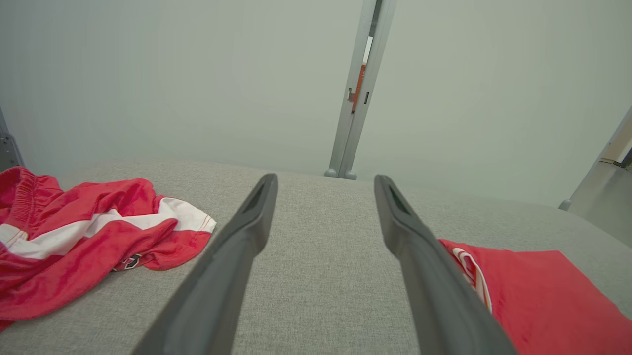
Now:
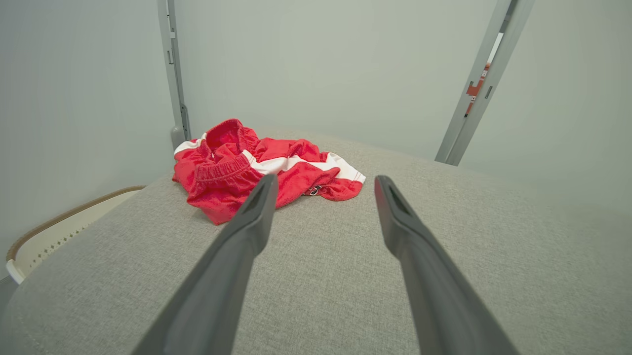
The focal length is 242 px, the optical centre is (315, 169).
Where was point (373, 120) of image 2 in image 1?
[260, 132]
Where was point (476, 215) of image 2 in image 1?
[346, 245]
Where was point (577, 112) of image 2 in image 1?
[442, 110]
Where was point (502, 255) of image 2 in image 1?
[369, 295]
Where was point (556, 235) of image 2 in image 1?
hidden
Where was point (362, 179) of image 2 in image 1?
[211, 227]
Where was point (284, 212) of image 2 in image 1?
[75, 309]
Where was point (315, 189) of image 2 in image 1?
[132, 260]
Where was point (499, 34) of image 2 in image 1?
[369, 38]
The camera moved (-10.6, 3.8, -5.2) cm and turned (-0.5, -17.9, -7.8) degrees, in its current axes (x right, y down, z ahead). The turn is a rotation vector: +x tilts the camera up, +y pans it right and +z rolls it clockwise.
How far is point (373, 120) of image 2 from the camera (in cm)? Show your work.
Same point in image 1: (260, 132)
Lens distortion: small
Corrected for the turn = (260, 132) rotated by (0.5, 17.9, 7.8) degrees = (342, 129)
Disparity in x = 342 - 373 = -31 px
Pixels from centre = 342 - 315 = 27 px
Depth = (focal length · move right - pixels from centre · move ahead) / disparity = (242 · (-10.6) - 27 · (-5.2)) / (-31) = (-2565.2 - (-140.4)) / (-31) = -2424.8 / (-31) = 78.2 cm
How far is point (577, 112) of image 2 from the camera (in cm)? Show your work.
Same point in image 1: (442, 110)
Lens distortion: too large to triangulate
Depth ≈ 62.0 cm
